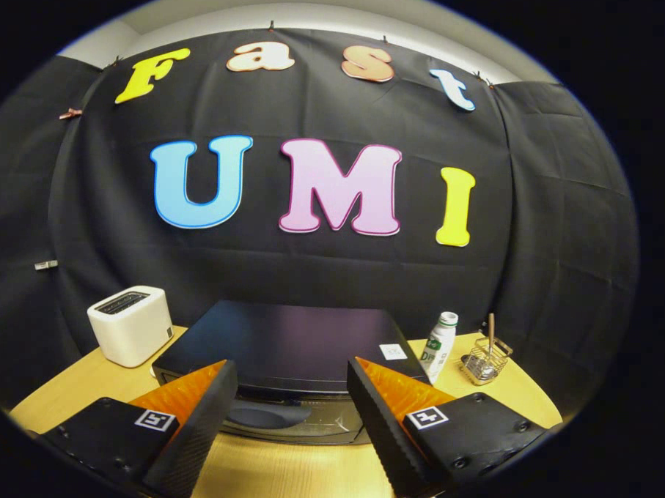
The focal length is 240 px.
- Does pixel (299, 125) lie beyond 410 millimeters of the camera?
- Yes
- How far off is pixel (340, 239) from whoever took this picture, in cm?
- 70.4 centimeters
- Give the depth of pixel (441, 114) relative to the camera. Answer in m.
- 0.724 meters
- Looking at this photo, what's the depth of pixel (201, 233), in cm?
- 62.2 centimeters
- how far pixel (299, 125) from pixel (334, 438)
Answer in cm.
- 84.0 centimeters
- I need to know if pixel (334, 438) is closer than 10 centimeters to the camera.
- No
